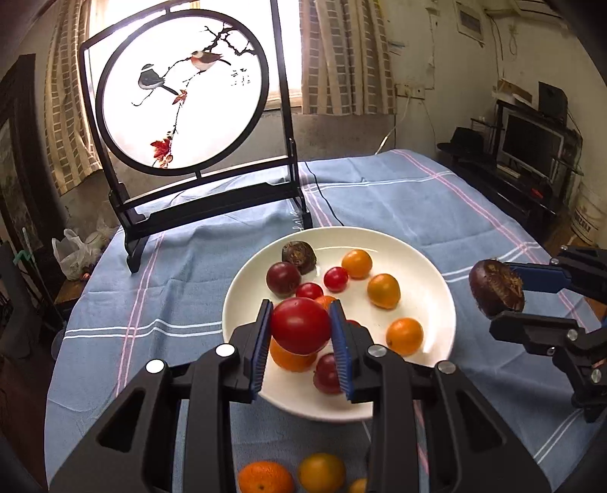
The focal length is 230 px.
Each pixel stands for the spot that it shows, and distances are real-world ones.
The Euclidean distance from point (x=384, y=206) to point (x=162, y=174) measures 422 mm.
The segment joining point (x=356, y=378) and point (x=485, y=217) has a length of 482 mm.
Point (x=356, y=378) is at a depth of 69 mm.
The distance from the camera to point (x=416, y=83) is 889 mm.
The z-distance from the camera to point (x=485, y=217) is 368 mm.
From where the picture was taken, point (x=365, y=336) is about 88 mm away.
